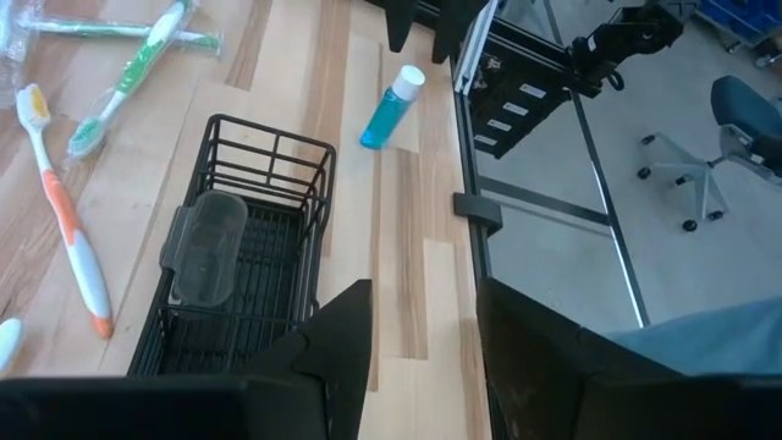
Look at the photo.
Q: Estimate depth: the small blue bottle at pixel (391, 105). Answer in millimeters.
A: 351 mm
Q: Report the horizontal and vertical correction that brings the gripper in line with the small blue bottle at pixel (391, 105). Answer in millimeters.
A: left: 13 mm, up: 34 mm
